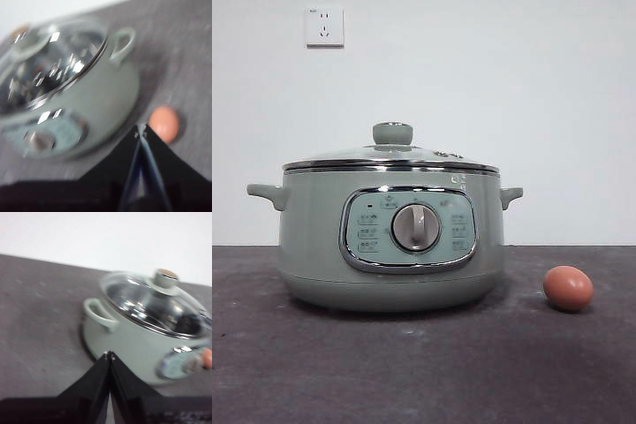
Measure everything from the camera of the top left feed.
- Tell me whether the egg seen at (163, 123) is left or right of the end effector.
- right
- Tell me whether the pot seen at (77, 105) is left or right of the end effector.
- left
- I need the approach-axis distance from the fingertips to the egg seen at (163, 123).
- Looks like 7.8 inches.
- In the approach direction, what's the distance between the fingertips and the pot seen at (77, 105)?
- Estimated 7.6 inches.
